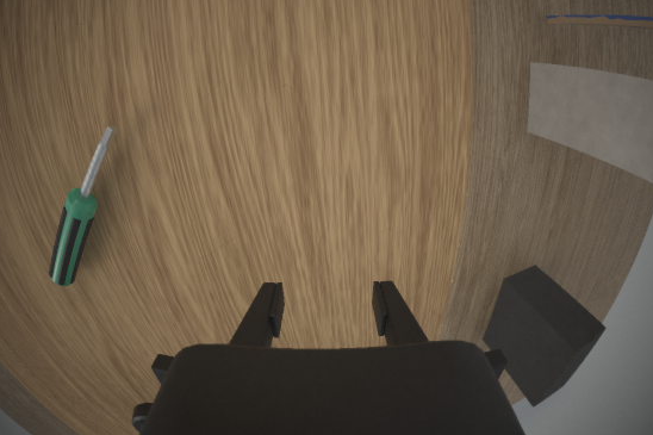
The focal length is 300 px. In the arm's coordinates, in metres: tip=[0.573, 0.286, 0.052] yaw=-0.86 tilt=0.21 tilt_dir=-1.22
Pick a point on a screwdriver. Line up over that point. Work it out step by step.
Screwdriver: at (78, 218)
Going straight down, the gripper lands at: (303, 212)
Offset right in the picture ≈ -0.130 m
Offset up in the picture ≈ 0.017 m (measured parallel to the ground, though from here the point appears below the landing spot)
Picture right, in the arm's axes = (cos(yaw), sin(yaw)) = (cos(-0.86), sin(-0.86)) = (0.652, -0.758)
Picture up, in the arm's axes = (-sin(yaw), cos(yaw)) = (0.758, 0.652)
Move = offset right × picture right + offset up × picture up = -0.130 × (0.652, -0.758) + 0.017 × (0.758, 0.652) = (-0.072, 0.110) m
New position = tip + move = (0.573, 0.286) + (-0.072, 0.110) = (0.501, 0.396) m
Distance to move = √((-0.072)² + 0.110²) = 0.131 m
Lined up before the move (within 0.02 m)? 0.131 ≥ 0.02, so no
